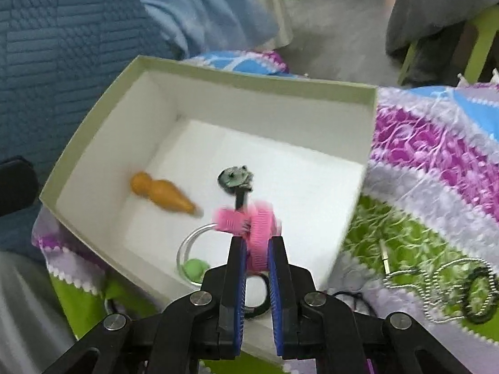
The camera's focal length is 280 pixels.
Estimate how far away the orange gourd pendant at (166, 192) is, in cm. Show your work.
Real size ≈ 3.1 cm
Opposite edges: (159, 208), (172, 182)
Size in the image = √((172 − 159)² + (208 − 182)²) = 29 px
Depth = focal length × real size / size in the image = 280 × 3.1 / 29 = 29.9 cm
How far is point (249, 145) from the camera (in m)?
0.304
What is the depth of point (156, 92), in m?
0.300
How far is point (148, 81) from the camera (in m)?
0.283
